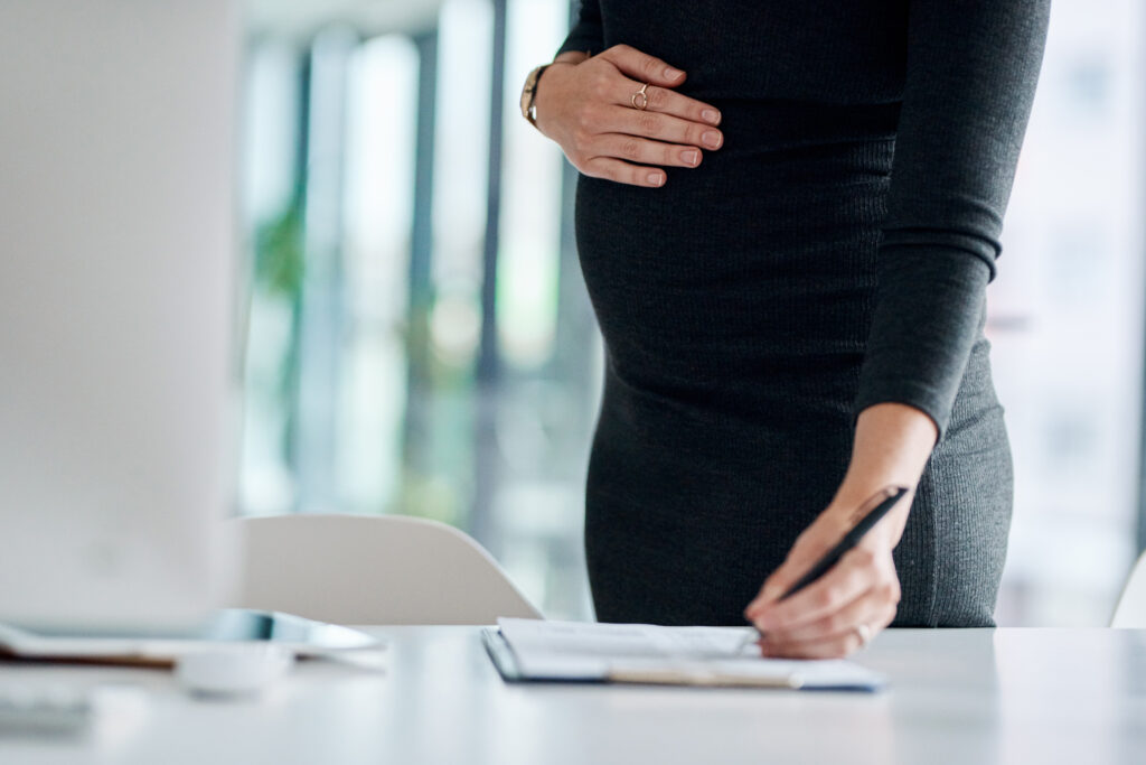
**Compare the chair backrest @ (373, 571) with the black pen @ (844, 543): which one is closer to the camera? Format: JSON**
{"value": "black pen"}

**Planning a pinch grasp: is the black pen @ (844, 543) narrower than the 20 millimeters finger gap? Format: JSON**
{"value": true}

**Report the longest visible dimension of the black pen @ (844, 543). I need it in mm. Format: JSON**
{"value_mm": 159}

**Compute the depth of the clipboard @ (664, 672) in camera coordinates. I need it in mm. Format: JSON**
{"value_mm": 1148}

**Calculate the distance from the black pen @ (844, 543) to the chair backrest @ (373, 571). I need it in mm. Format: JSON**
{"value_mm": 695}

